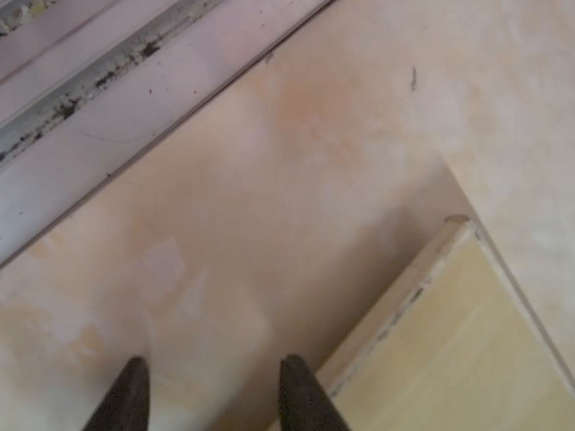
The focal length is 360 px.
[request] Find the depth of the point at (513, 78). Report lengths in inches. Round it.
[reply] 6 inches
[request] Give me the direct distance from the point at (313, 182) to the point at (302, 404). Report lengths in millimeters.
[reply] 57 millimeters
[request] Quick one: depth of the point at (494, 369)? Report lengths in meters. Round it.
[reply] 0.14 meters
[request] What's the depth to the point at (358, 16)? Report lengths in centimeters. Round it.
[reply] 12 centimeters
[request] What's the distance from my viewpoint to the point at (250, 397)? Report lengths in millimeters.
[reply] 112 millimeters
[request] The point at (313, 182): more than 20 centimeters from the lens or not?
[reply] no
